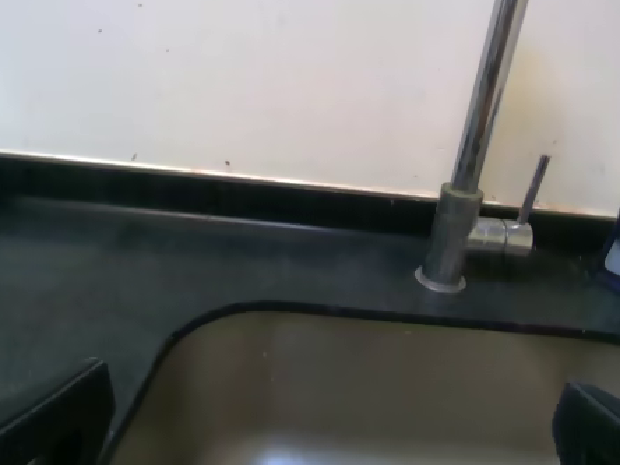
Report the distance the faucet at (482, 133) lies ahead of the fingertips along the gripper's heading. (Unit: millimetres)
Roughly 303 mm ahead of the tips.

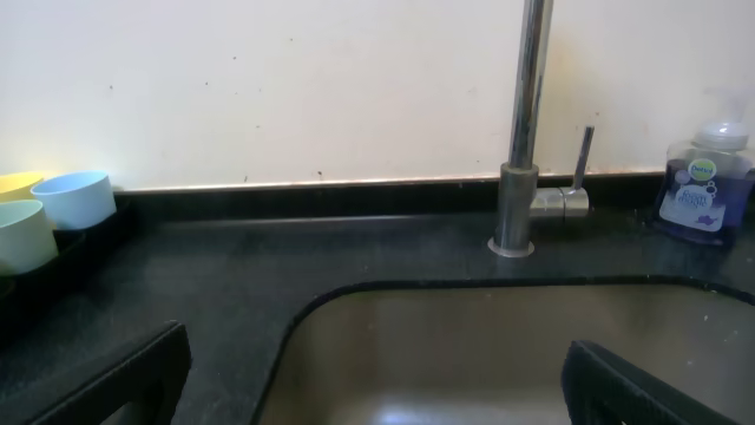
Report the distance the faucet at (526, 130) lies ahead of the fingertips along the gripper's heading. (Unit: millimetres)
Roughly 300 mm ahead of the tips.

